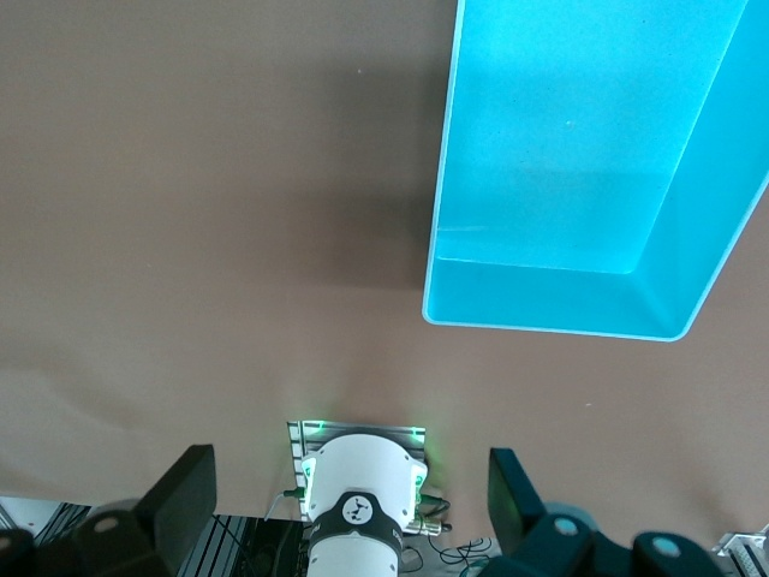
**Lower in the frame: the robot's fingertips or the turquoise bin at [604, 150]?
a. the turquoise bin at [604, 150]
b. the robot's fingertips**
b

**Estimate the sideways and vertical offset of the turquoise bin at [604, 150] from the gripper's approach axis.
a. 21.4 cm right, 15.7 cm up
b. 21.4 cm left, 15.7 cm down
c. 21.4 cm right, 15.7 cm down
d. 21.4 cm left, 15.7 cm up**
a

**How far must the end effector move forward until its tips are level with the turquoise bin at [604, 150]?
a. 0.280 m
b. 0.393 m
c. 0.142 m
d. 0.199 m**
a

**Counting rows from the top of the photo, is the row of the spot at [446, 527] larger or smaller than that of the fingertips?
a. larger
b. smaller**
a

